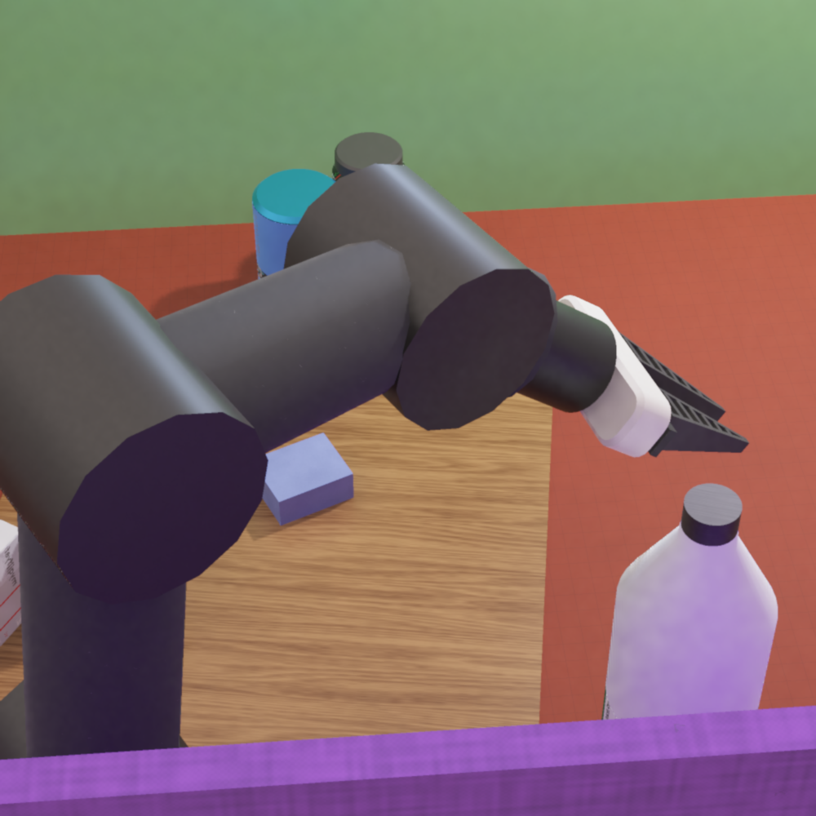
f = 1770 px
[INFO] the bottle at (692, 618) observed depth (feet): 3.0
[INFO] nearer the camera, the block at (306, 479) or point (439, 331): point (439, 331)
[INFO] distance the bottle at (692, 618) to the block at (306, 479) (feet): 1.5
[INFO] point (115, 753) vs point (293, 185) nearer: point (115, 753)
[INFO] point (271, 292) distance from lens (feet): 2.8
